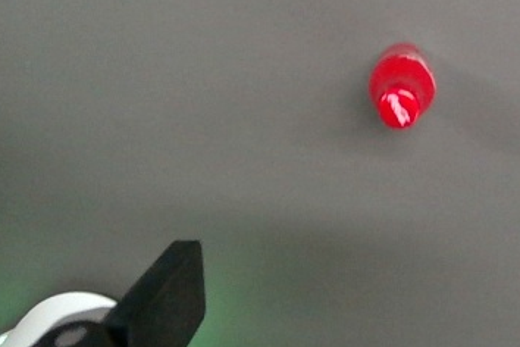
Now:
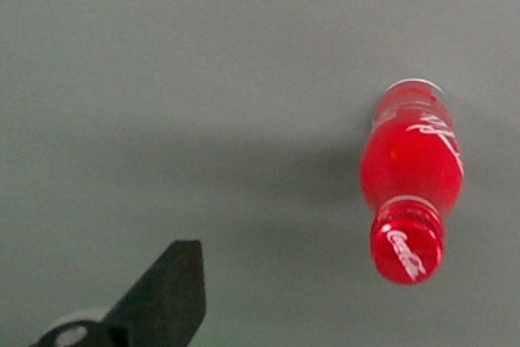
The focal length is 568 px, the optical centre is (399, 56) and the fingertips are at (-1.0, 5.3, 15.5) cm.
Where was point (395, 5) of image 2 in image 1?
out of view
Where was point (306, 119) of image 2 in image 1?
[326, 72]
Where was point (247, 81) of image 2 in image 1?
[285, 45]
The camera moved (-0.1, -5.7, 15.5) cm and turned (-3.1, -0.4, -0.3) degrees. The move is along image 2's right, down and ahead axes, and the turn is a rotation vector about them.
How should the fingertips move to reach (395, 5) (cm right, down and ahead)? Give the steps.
Match in image 1: out of view, so can't triangulate
Estimated depth ≈ 37.4 cm
Right of the camera = (x - centre x) * depth / focal length = (395 - 399) * 37.4 / 568 = -0.3 cm
Down from the camera = (y - centre y) * depth / focal length = (5 - 56) * 37.4 / 568 = -3.4 cm
From the fingertips = (right, down, depth) - fingertips = (-0.3, -3.4, 37.4) - (-1.0, 5.3, 15.5) = (0.7, -8.7, 21.9) cm
Would the fingertips close on that exact spot? no
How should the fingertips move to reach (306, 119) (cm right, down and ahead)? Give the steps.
Match in image 1: (326, 72)
Lens distortion: small
With the camera's turn undone = (326, 72) rotated by (3.1, 0.4, 0.3) degrees = (330, 41)
Shift in y = 41 - 119 = -78 px
Pixels from centre = 41 - 56 = -15 px
Depth = (focal length * move down - pixels from centre * move ahead) / shift = (568 * (-5.7) - (-15) * 15.5) / (-78) = (-3237.6 - (-232.5)) / (-78) = -3005.1 / (-78) = 38.5 cm
Right of the camera = (x - centre x) * depth / focal length = (306 - 399) * 38.5 / 568 = -6.3 cm
Down from the camera = (y - centre y) * depth / focal length = (119 - 56) * 38.5 / 568 = 4.3 cm
From the fingertips = (right, down, depth) - fingertips = (-6.3, 4.3, 38.5) - (-1.0, 5.3, 15.5) = (-5.3, -1.0, 23.0) cm
Would the fingertips close on that exact spot? no
